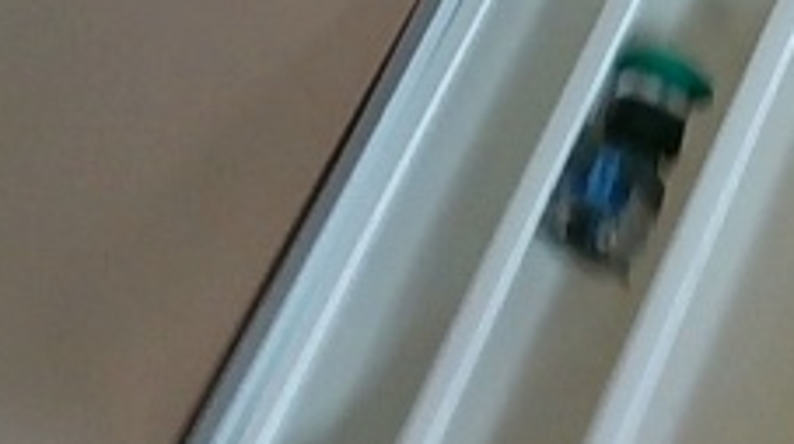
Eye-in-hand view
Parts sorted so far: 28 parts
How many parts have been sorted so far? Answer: 28 parts
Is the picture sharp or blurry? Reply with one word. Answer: Blurry
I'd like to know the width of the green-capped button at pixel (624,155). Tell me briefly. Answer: My estimate is 0.03m.
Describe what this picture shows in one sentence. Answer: A small dark part with a green cap and a blue section lies between pale raised ridges, beside a plain brown surface.
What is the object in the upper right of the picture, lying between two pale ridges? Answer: A green-capped push button
